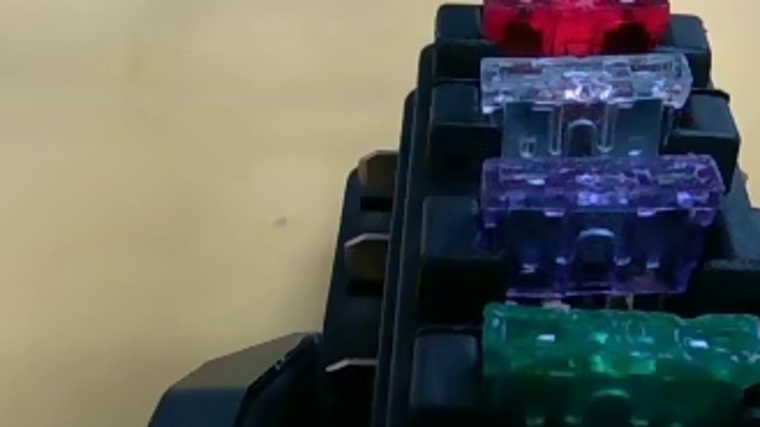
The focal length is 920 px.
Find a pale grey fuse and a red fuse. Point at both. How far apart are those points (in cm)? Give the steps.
Pale grey fuse: at (585, 93), depth ≈ 8.7 cm
Red fuse: at (576, 15), depth ≈ 10.0 cm
Offset in the image plane ≈ 1.1 cm
Depth offset = 10.0 - 8.7 = 1.3 cm
Distance = sqrt(offset in the image plane^2 + depth offset^2) = sqrt(1.1^2 + 1.3^2) = 1.7 cm
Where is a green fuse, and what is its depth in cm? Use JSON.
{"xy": [622, 372], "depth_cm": 6.5}
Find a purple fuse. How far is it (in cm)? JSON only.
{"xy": [604, 211], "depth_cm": 7.5}
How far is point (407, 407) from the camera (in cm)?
7.2
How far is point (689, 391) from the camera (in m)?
0.065
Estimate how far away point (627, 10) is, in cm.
10.0
